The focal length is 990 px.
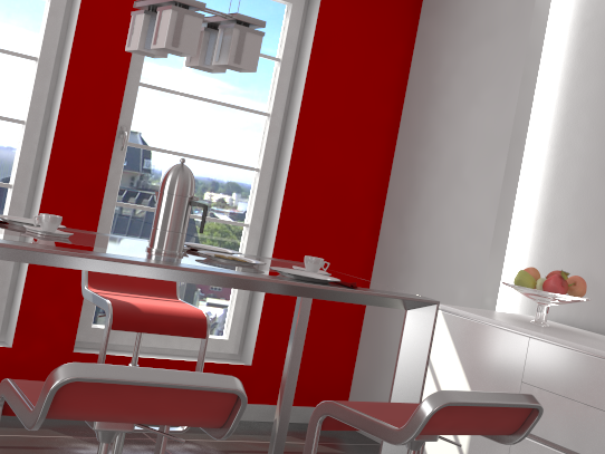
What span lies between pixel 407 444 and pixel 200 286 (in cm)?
293

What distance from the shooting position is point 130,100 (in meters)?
5.02

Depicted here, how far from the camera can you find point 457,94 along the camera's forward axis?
5.37m

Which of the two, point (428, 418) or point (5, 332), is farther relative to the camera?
point (5, 332)

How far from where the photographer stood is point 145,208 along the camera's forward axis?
5.14m

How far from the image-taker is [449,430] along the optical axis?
2397mm

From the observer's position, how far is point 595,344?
3.95 m

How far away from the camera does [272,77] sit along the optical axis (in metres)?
5.44

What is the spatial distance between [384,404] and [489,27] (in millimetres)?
3118

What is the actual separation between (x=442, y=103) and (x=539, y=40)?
696 millimetres

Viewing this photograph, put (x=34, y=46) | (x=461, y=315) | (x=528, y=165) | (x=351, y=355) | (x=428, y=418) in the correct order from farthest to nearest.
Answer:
1. (x=351, y=355)
2. (x=528, y=165)
3. (x=34, y=46)
4. (x=461, y=315)
5. (x=428, y=418)

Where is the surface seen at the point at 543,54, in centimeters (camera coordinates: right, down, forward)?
(127, -92, 515)

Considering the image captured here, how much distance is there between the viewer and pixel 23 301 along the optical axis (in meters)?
4.76

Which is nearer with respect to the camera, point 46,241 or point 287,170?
point 46,241

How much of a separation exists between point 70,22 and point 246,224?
4.70ft

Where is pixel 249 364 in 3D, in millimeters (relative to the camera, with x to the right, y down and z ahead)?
(-286, 745, 5462)

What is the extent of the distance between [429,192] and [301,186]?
0.71 m

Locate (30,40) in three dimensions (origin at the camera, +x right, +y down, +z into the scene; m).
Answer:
(-1.30, -0.89, 4.74)

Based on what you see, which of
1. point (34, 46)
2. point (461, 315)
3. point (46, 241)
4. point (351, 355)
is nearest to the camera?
point (46, 241)

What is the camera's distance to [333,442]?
17.5 ft

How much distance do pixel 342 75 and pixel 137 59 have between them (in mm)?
1174

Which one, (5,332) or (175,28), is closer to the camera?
(175,28)

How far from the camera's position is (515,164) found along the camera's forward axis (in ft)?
16.4
